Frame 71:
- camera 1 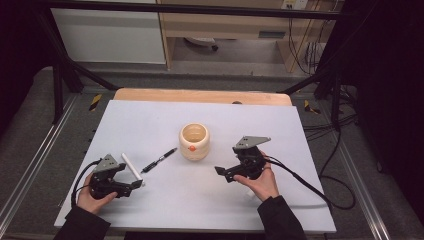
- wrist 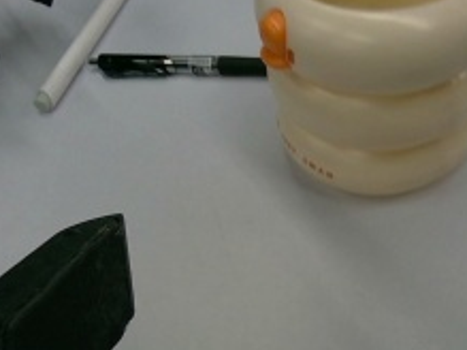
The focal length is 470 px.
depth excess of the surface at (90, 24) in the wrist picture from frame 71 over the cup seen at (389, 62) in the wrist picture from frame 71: 7.5 in
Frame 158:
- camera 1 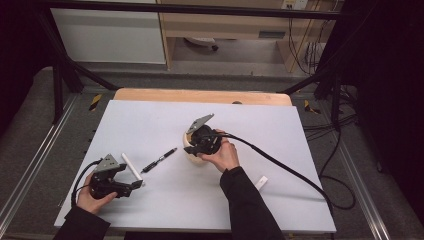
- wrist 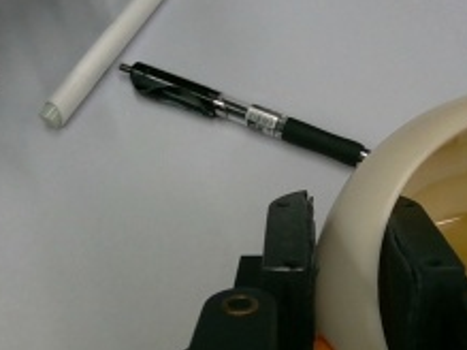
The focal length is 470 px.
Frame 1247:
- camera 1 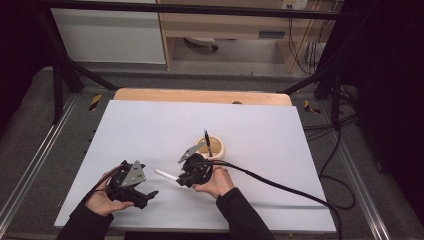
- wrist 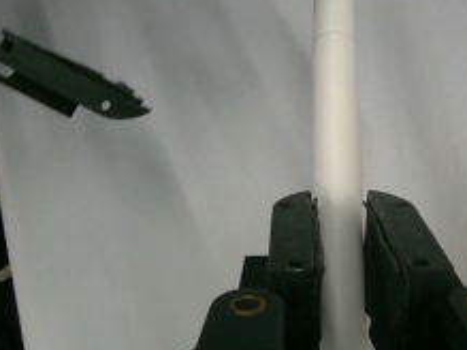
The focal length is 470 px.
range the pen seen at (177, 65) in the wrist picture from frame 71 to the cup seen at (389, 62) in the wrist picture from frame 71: 6.9 in
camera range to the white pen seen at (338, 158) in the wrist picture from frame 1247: 3.7 in
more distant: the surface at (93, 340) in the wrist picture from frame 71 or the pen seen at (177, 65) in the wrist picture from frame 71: The pen seen at (177, 65) in the wrist picture from frame 71
